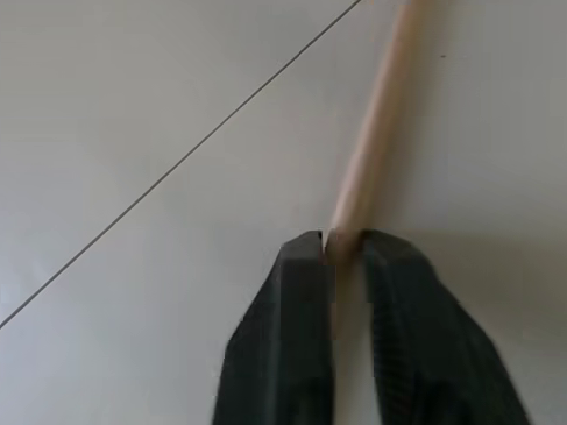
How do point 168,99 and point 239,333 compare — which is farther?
point 168,99

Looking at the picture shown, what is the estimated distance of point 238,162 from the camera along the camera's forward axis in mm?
117

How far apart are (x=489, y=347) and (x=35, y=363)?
0.126 metres

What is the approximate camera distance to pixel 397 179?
99 millimetres

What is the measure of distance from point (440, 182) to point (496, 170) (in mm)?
11

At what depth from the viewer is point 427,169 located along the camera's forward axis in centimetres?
9.7

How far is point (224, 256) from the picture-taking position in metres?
0.114

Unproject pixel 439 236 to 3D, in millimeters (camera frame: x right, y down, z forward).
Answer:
(32, 5, 94)

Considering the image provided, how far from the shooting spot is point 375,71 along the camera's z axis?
0.106m

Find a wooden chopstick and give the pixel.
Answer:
(383,104)

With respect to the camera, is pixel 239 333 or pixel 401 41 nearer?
pixel 239 333

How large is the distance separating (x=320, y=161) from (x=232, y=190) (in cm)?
2.4

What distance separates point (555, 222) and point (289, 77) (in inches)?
2.71

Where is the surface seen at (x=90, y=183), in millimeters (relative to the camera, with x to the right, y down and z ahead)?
(-56, -9, 136)

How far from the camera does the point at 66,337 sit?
0.431 ft

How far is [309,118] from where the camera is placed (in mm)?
110

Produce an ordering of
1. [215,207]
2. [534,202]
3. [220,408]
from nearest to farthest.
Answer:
[220,408] → [534,202] → [215,207]

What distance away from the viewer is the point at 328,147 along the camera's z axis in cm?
10.6
